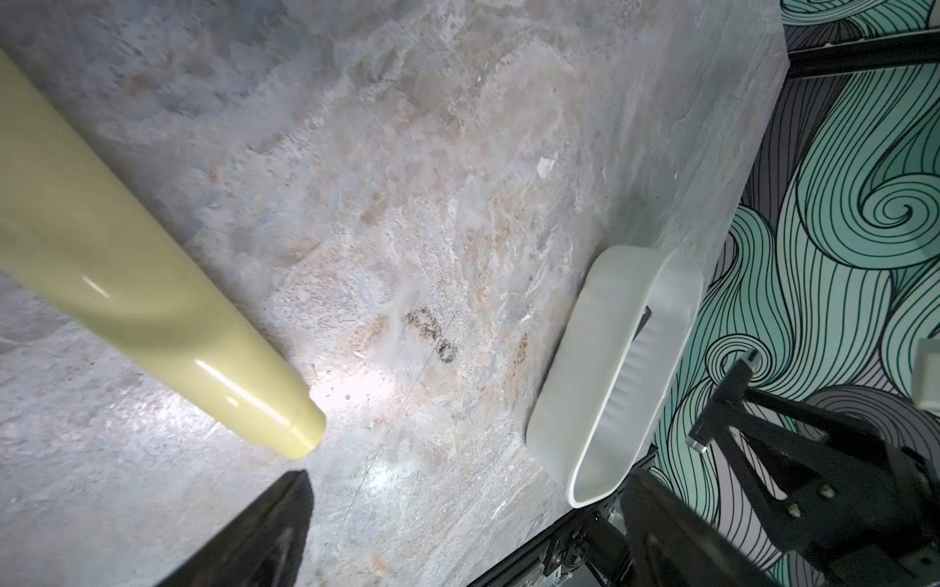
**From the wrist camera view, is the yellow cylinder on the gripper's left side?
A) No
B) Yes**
B

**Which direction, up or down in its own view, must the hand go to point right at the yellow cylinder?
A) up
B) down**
A

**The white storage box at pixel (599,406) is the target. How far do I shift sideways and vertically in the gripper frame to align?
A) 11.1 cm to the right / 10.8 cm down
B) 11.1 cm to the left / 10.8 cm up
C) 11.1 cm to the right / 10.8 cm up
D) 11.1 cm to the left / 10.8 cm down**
A

